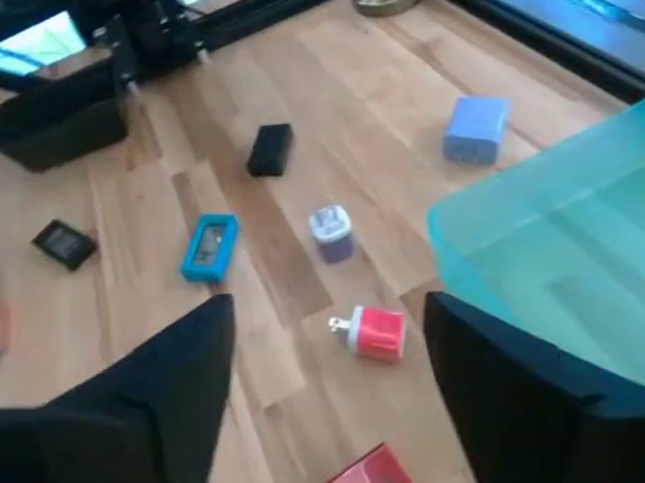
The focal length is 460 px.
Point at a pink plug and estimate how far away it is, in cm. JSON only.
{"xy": [370, 329], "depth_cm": 30.8}
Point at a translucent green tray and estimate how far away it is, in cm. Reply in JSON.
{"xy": [600, 245], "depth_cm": 33.7}
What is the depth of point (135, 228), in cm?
46.3
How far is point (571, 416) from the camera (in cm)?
5.9
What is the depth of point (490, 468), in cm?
7.9
